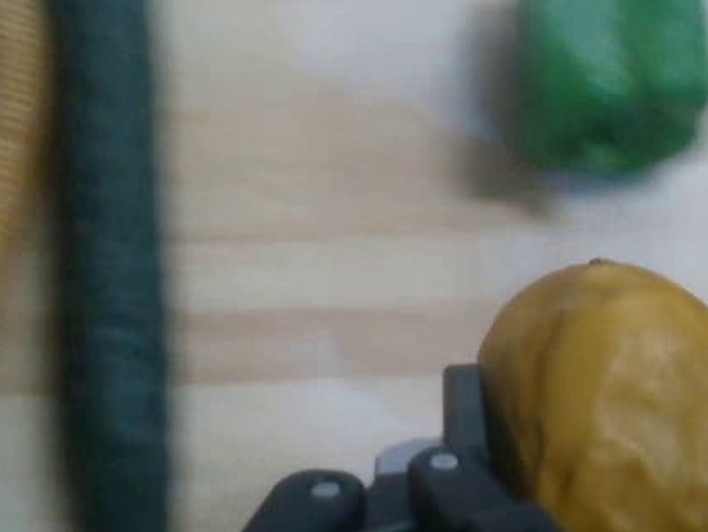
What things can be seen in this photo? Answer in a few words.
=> Long dark green vegetable, green pepper, wrinkled round fruit, woven item edge, black gripper, wooden surface
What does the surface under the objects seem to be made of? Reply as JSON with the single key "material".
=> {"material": "wood"}
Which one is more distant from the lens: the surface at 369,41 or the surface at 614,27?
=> The surface at 369,41.
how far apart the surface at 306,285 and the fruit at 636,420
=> 209 millimeters.
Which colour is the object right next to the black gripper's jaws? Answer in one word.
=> Yellow
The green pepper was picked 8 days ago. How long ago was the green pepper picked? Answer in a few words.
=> 8 days ago
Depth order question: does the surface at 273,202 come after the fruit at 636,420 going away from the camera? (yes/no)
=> Yes.
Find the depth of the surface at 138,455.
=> 306 millimeters.
